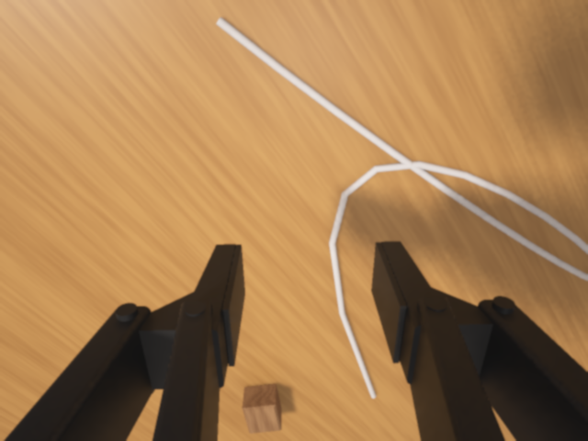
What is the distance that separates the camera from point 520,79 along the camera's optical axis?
179 mm

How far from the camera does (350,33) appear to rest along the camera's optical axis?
169 mm

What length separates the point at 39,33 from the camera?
167mm

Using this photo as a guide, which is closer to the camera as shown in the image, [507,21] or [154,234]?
[507,21]

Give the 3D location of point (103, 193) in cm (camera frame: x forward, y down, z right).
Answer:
(20.1, -1.3, -9.3)

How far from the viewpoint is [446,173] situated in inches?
7.69

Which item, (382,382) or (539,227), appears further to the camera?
(382,382)

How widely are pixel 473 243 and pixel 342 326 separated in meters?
0.09

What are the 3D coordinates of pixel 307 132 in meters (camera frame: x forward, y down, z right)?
(0.188, -0.040, 0.006)

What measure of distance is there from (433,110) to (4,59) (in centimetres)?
18.4

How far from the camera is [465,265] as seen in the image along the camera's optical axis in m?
0.23

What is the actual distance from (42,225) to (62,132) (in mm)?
53

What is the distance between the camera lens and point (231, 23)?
0.17 m

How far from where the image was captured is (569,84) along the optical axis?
180 millimetres

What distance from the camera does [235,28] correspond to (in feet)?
0.54

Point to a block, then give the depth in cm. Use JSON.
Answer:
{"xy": [262, 408], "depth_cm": 25.1}

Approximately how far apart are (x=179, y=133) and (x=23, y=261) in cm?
11.4

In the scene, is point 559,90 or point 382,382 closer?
point 559,90
